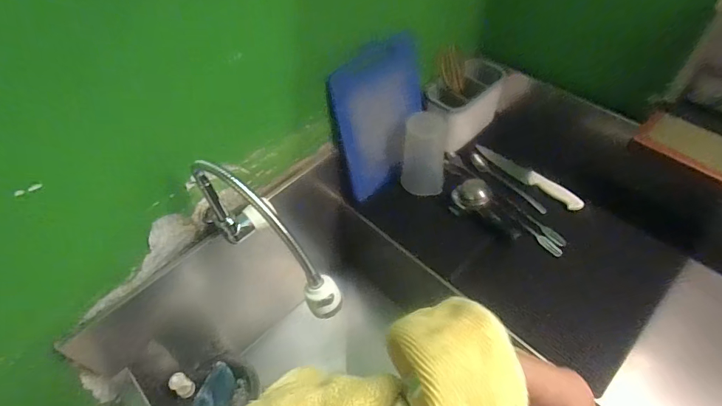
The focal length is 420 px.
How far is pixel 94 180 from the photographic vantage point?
570mm

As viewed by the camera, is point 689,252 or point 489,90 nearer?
point 689,252

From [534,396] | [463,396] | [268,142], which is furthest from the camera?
[268,142]

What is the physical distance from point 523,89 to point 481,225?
351mm

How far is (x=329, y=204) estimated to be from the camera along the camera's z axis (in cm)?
99.6

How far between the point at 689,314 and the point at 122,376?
104.0 centimetres

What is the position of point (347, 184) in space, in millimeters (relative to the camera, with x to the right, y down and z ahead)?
(-29, -40, 876)

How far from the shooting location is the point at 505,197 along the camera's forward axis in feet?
2.93

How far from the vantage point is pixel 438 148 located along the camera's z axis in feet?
2.81

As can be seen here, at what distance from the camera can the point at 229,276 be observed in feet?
3.74

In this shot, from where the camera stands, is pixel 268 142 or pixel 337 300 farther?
pixel 268 142

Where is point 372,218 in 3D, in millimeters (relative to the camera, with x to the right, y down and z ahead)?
(24, 34, 886)

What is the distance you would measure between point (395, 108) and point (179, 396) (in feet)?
2.37

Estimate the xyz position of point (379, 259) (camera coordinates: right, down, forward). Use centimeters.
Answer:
(4.4, 13.7, 100.8)

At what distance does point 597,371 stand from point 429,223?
1.374 feet

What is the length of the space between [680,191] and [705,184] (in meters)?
0.04

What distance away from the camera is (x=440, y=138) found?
85.2 centimetres

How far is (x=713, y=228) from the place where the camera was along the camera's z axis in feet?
2.47

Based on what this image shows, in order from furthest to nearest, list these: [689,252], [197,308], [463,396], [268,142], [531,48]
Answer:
[197,308] → [531,48] → [689,252] → [268,142] → [463,396]

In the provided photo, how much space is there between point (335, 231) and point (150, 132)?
1.797 ft

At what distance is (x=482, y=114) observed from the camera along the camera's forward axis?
98.3 centimetres

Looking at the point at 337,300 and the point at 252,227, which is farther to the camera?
the point at 252,227

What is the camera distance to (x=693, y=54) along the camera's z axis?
76.4cm
